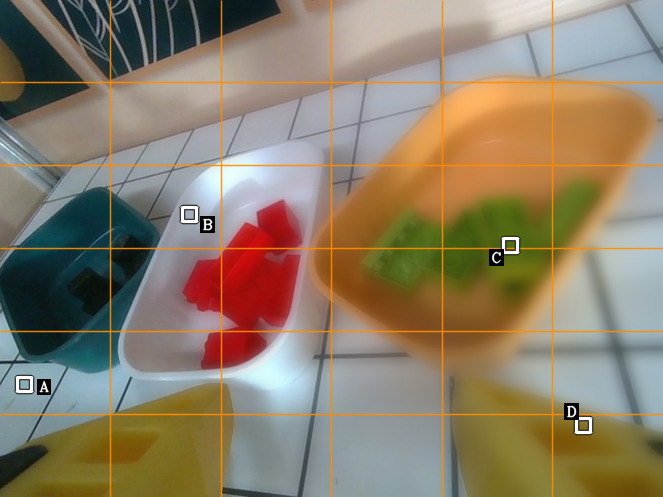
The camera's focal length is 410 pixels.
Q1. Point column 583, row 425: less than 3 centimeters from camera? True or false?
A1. False

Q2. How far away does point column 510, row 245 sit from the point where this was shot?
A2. 26.6 centimeters

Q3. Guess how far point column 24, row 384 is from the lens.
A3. 44.3 centimeters

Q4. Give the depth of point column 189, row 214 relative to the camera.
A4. 42.0 centimeters

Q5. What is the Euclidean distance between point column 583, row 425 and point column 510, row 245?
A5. 21.4 centimeters

